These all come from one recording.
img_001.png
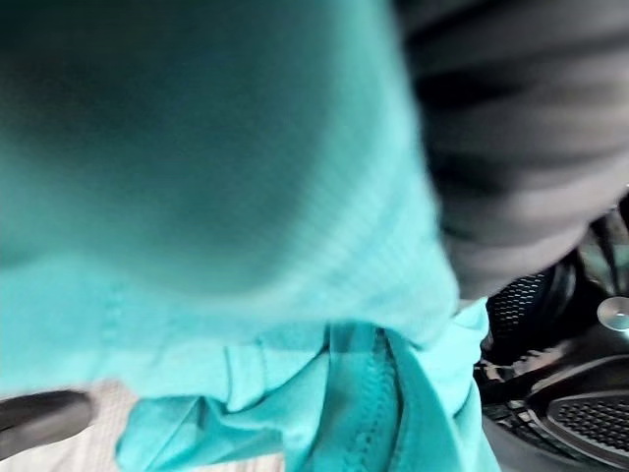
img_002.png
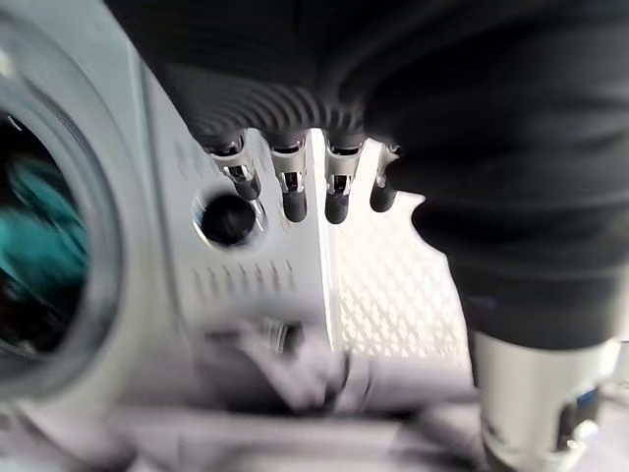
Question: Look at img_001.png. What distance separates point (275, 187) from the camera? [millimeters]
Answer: I'd estimate 88 mm.

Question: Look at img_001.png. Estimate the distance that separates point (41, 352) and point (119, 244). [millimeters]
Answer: It's about 30 mm.

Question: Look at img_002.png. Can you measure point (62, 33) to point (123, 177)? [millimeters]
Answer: Looks like 105 mm.

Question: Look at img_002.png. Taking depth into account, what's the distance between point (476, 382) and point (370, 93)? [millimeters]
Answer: My estimate is 86 mm.

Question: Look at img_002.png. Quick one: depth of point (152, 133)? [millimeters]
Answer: I'd say 229 mm.

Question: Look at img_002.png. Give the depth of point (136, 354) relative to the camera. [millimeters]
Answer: I'd estimate 257 mm.

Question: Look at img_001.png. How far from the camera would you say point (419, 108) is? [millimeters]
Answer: Maybe 89 mm.

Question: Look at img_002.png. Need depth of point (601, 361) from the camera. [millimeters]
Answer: Somewhere near 59 mm.

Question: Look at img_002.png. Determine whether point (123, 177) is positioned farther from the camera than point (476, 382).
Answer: yes

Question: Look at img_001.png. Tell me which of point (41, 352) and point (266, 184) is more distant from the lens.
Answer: Point (266, 184) lies farther out.

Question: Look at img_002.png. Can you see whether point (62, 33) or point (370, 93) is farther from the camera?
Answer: That would be point (62, 33).

